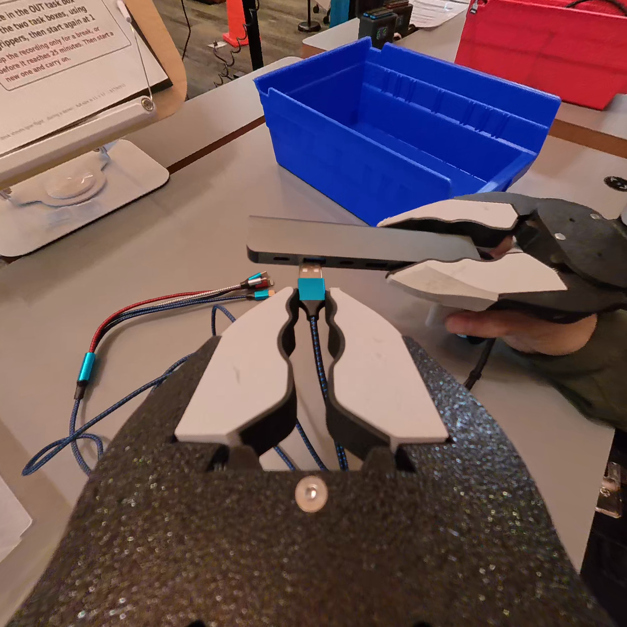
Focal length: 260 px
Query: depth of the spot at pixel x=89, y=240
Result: 33 cm
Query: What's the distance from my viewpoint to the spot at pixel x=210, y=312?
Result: 28 cm
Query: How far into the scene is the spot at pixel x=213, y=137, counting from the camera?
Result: 45 cm
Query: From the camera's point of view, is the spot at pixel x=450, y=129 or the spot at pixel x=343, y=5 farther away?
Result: the spot at pixel x=343, y=5
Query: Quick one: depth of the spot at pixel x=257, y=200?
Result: 36 cm
